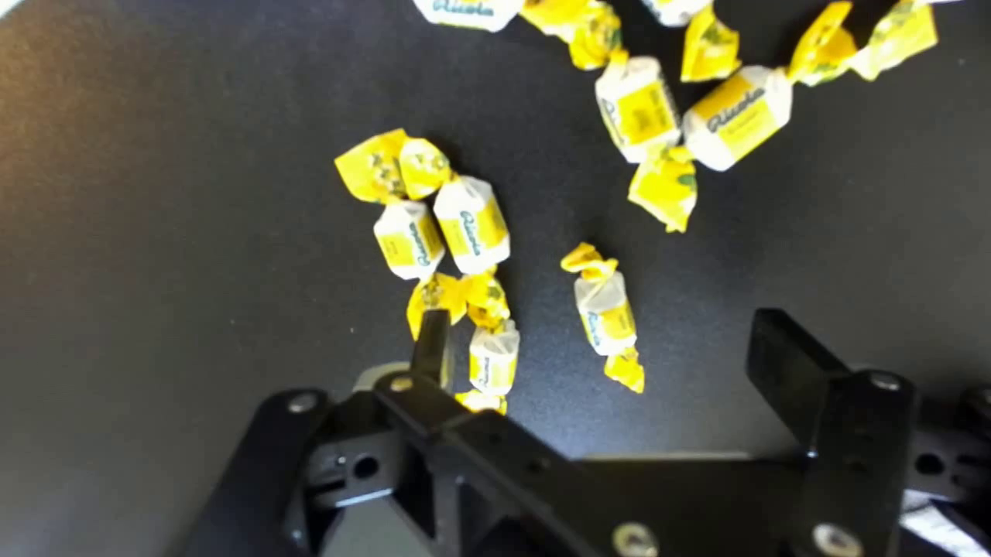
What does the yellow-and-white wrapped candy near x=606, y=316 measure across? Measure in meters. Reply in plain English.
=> To fit around the yellow-and-white wrapped candy near x=606, y=316, the fingers should spread 0.015 m.
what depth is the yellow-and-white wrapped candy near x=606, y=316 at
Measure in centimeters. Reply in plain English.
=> From the lens, the yellow-and-white wrapped candy near x=606, y=316 is about 16.8 cm away.
